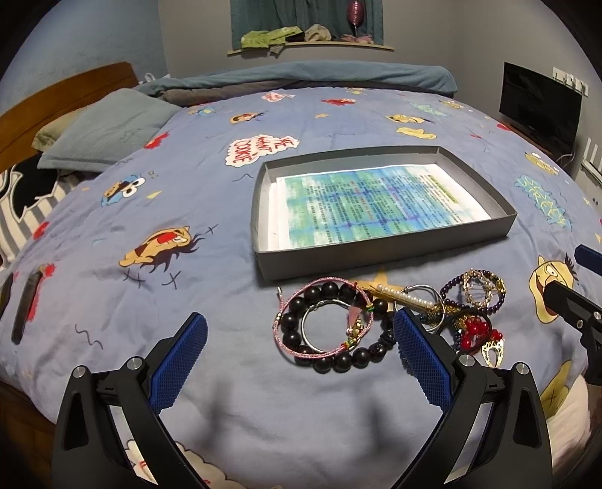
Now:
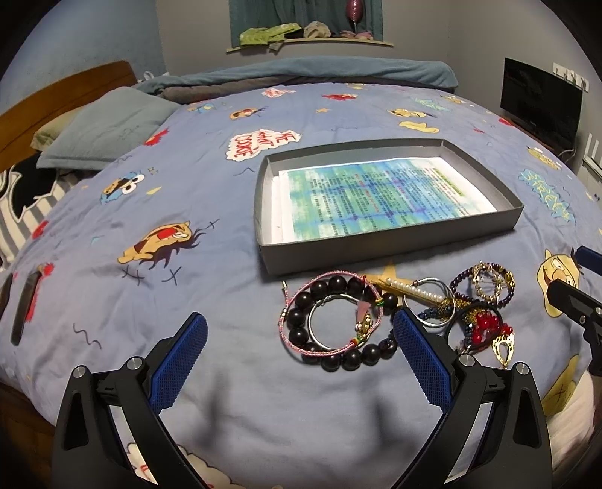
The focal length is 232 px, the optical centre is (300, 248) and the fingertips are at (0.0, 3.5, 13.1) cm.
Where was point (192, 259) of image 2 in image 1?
[191, 263]
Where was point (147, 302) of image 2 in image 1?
[148, 304]
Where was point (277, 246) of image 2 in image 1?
[272, 253]
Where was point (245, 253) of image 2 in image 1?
[242, 259]
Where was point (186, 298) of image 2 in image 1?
[186, 301]
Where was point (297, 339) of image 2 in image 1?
[291, 342]
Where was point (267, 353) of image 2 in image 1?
[267, 354]
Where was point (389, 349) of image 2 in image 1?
[379, 353]
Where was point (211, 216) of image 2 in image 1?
[210, 221]
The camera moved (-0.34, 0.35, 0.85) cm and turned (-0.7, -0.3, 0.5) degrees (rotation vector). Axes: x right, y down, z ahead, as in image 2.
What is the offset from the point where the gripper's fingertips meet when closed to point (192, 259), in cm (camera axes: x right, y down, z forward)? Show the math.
Same point in image 1: (191, 263)
Lens distortion: small
With the camera's turn undone = (191, 263) rotated by (0.7, 0.3, -0.5) degrees = (193, 261)
Disparity in y = 261 - 259 = 2 px, too small to triangulate
Estimated depth ≈ 21.0 cm
Right of the camera ≈ -10.6 cm
Down from the camera ≈ 1.0 cm
Offset = (right, down, depth) - fingertips = (-10.6, 1.0, 21.0) - (0.0, 3.5, 13.1) = (-10.6, -2.5, 7.9) cm
Would closing now pinch that exact spot? no
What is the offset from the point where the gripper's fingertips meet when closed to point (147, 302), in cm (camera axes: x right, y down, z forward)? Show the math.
Same point in image 1: (148, 304)
Lens distortion: too large to triangulate
Estimated depth ≈ 18.4 cm
Right of the camera ≈ -14.8 cm
Down from the camera ≈ 5.2 cm
Offset = (right, down, depth) - fingertips = (-14.8, 5.2, 18.4) - (0.0, 3.5, 13.1) = (-14.8, 1.7, 5.3) cm
Would closing now pinch that exact spot? no
